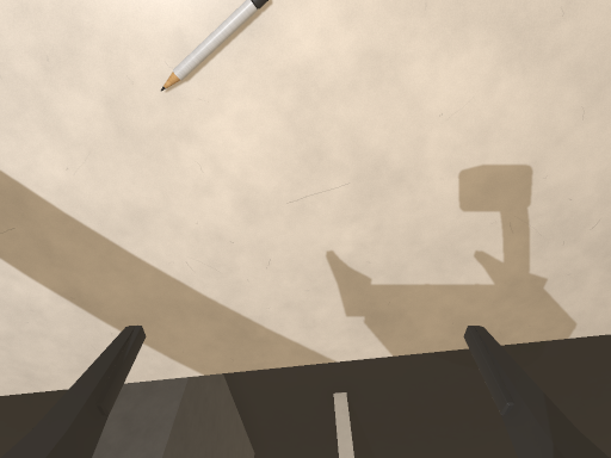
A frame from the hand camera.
> Let me know the depth of the pen at x=214, y=41.
A. 15 cm
B. 10 cm
C. 22 cm
D. 32 cm
C
> in the picture how much farther away point x=375, y=439 is than point x=281, y=360
A. 127 cm
B. 61 cm
C. 553 cm
D. 265 cm
A
> Between the pen at x=214, y=41 and point x=605, y=400, what's the distance?
A. 208 cm
B. 375 cm
C. 675 cm
D. 115 cm
A
> How far is point x=191, y=285 from point x=272, y=237?
A. 10 cm
B. 6 cm
A
> Answer this for the image: point x=605, y=400 closer to the camera than point x=115, y=301?
A. No
B. Yes
A
> Let me know the depth of point x=191, y=285.
A. 32 cm
B. 20 cm
A
